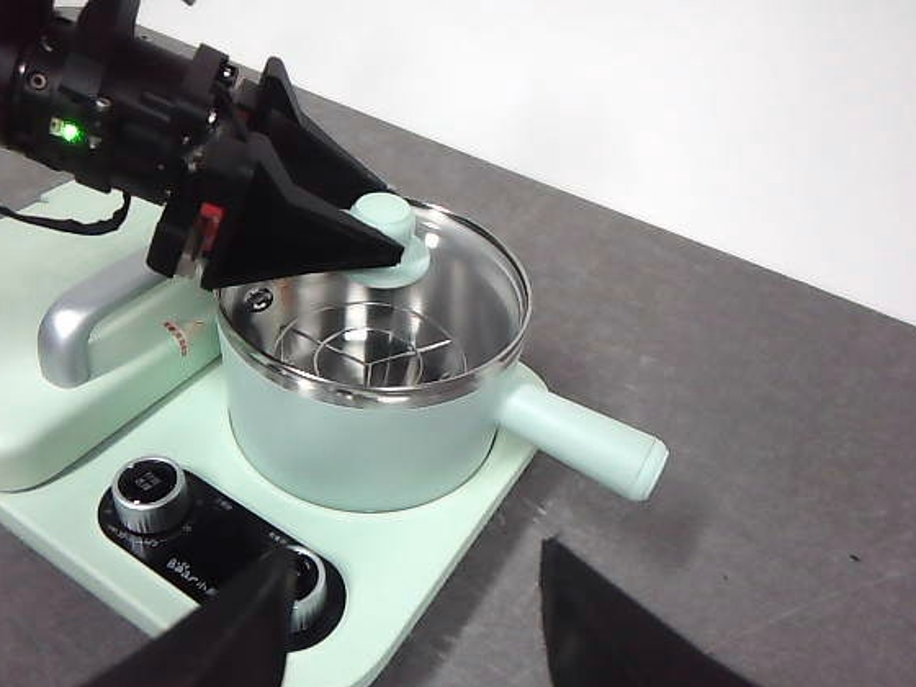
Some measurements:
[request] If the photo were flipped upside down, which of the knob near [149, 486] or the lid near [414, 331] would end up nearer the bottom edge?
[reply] the lid
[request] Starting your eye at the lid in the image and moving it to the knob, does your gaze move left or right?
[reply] left
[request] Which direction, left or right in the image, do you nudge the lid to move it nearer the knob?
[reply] left
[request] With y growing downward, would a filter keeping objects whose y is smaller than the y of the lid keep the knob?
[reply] no
